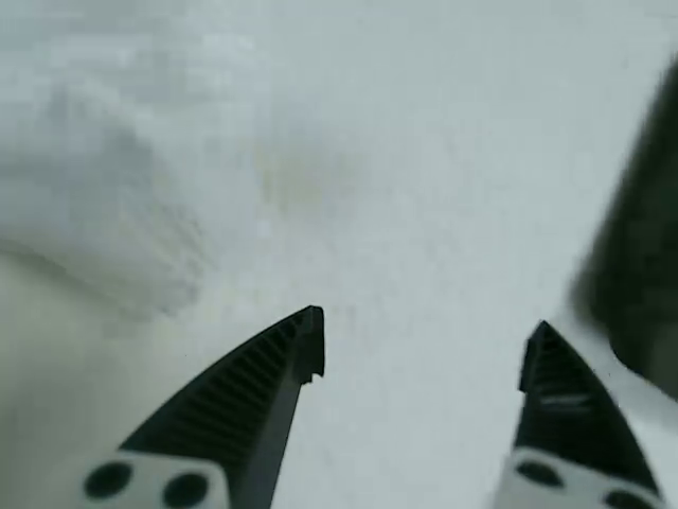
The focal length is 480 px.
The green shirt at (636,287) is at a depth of 0.205 meters.
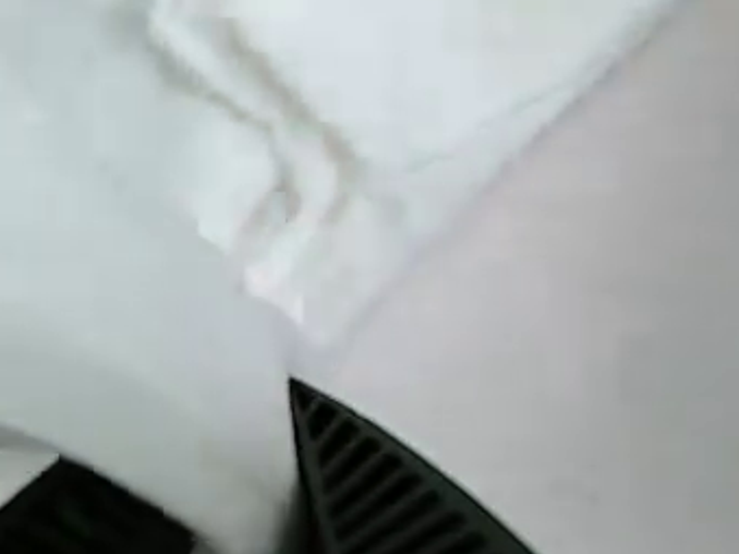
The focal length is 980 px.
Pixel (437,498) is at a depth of 0.117 meters.
